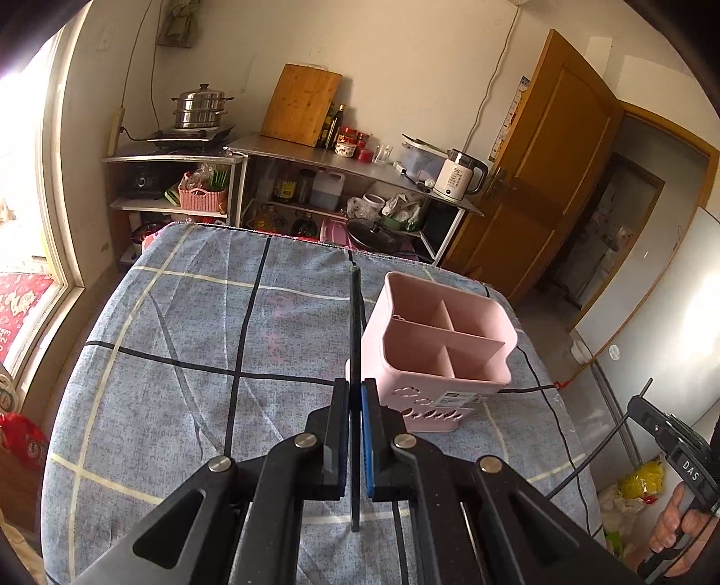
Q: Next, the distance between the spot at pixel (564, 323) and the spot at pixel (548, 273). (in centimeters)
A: 64.7
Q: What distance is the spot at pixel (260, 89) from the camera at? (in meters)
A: 1.034
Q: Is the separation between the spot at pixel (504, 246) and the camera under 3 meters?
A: Yes
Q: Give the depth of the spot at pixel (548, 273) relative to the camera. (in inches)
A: 107.6
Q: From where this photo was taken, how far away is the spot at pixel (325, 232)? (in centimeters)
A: 140.9
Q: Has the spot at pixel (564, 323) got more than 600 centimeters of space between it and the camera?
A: No
